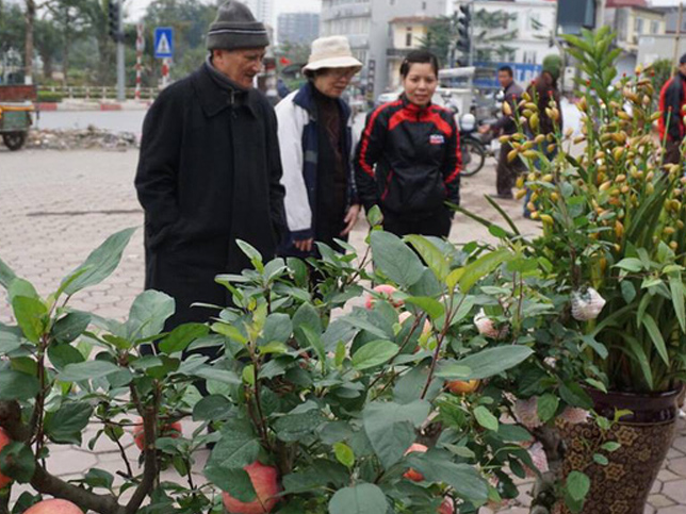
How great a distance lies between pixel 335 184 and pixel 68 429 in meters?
3.10

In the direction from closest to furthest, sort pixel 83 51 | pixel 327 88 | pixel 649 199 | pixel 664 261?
pixel 664 261
pixel 649 199
pixel 327 88
pixel 83 51

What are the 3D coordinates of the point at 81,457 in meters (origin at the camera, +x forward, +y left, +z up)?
(3.37, 0.98, -0.75)

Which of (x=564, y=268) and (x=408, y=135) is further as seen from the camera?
(x=408, y=135)

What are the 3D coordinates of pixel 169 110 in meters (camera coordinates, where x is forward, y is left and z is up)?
(3.13, 0.60, 0.51)

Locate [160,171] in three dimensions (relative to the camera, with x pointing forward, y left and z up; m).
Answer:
(3.15, 0.64, 0.30)

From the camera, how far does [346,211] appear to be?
166 inches

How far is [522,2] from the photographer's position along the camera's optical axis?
7717 centimetres

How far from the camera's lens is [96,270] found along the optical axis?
99cm

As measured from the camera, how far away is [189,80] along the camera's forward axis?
3190 mm

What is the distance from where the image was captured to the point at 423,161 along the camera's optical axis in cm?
438

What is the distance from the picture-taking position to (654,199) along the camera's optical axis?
2.37 m

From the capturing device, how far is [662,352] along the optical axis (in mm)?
2306

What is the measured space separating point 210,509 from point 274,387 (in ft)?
0.77

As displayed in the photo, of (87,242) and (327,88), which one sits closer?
(327,88)

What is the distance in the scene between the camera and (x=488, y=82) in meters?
57.1

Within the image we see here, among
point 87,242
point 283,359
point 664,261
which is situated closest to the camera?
point 283,359

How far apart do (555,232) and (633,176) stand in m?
0.38

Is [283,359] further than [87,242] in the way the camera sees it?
No

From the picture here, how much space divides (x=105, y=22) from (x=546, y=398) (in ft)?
169

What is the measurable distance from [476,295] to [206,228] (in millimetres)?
1897

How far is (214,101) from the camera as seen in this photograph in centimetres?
317

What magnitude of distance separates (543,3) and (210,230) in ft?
266
